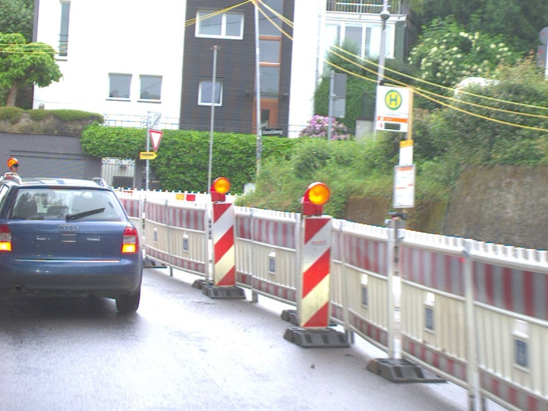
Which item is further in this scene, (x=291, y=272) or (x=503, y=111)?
(x=503, y=111)

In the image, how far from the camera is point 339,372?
1204 cm

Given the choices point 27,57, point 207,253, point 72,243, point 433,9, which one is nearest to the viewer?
point 72,243

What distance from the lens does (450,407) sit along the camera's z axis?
33.6 feet

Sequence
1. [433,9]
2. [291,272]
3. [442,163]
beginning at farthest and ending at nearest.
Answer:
[433,9], [442,163], [291,272]

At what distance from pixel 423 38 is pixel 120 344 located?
1951 inches

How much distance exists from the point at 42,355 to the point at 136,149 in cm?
4074

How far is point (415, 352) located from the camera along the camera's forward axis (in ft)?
39.4

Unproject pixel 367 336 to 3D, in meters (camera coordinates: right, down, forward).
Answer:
(0.85, 1.19, 14.25)

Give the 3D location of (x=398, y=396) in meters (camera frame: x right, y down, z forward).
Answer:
(0.86, 1.31, 10.78)

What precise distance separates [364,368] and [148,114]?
44.6m

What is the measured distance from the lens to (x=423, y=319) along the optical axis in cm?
1162

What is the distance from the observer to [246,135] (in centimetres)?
5342

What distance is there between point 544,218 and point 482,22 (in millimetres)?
30506

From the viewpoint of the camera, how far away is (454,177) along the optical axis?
32.3m

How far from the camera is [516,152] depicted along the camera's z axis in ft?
98.9

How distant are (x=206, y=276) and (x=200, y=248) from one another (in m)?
0.92

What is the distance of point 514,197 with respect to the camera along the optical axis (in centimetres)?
2990

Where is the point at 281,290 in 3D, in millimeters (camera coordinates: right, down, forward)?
(85, 945, 17505)

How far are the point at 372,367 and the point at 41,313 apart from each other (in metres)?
4.81

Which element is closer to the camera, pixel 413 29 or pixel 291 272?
pixel 291 272

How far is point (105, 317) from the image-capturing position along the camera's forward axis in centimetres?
1582

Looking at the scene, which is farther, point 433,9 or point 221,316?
point 433,9
